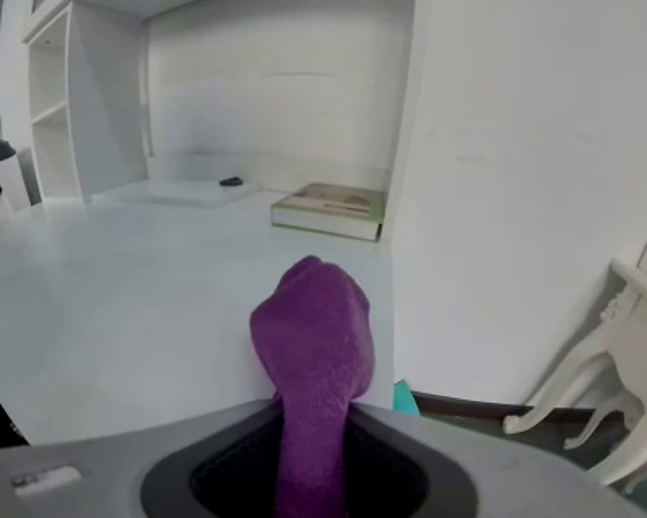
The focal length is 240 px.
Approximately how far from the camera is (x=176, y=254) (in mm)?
258

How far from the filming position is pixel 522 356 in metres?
0.655

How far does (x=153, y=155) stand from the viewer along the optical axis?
619 millimetres

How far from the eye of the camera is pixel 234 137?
1.845 feet

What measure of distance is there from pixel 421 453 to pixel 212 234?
32.6 cm

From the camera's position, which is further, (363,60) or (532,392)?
(532,392)

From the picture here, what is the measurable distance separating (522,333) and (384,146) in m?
0.683

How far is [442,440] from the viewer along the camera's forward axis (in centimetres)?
6.1

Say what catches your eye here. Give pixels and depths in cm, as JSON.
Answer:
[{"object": "cloth", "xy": [316, 348], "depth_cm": 9.7}, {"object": "tabletop", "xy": [135, 299], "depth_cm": 18.1}]

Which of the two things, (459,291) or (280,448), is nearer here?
(280,448)

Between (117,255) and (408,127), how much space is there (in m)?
0.385

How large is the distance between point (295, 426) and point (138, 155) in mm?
813

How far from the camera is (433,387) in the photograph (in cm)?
78.3

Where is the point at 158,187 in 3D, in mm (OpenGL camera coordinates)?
(-398, 181, -524)

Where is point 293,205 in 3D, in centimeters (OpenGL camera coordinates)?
(-4.3, 7.8, -35.2)

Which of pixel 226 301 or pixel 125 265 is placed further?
pixel 125 265

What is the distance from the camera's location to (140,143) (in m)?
0.584

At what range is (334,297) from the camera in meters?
0.107
